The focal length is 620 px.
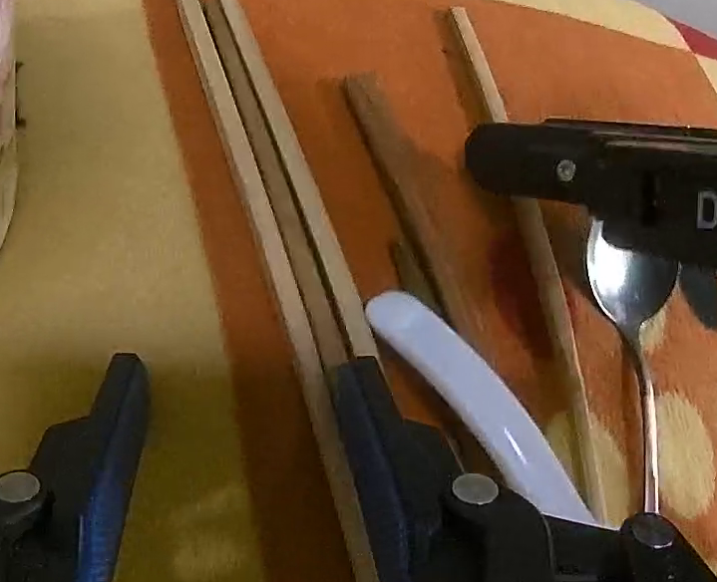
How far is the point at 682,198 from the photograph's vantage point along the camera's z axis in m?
0.085

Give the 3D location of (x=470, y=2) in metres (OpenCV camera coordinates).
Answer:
(0.046, -0.108, 0.214)

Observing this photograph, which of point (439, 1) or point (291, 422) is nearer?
point (291, 422)

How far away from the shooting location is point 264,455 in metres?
0.128

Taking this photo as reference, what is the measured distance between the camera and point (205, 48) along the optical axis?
16.2 cm

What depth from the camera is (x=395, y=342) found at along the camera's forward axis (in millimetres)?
141

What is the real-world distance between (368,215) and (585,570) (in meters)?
0.107

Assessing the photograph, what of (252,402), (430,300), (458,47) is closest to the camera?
(252,402)

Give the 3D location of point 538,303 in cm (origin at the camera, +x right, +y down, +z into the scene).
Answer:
(5.1, 0.4, 16.7)

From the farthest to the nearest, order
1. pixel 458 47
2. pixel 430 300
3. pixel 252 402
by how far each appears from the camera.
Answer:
pixel 458 47, pixel 430 300, pixel 252 402

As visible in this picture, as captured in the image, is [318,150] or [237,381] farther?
[318,150]

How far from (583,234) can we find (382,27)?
0.308 feet

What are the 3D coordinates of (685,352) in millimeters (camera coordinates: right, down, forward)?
(109, 22, 182)

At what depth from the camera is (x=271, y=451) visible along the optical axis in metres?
0.129

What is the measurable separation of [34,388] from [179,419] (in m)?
0.032

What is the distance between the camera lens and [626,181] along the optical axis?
0.321 ft

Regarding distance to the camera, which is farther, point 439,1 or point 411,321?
point 439,1

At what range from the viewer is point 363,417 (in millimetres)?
103

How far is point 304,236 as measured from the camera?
0.148 metres

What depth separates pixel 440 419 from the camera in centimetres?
14.4

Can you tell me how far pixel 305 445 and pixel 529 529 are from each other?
2.56 inches

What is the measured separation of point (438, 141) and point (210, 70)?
69 mm

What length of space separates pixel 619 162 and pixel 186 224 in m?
0.097
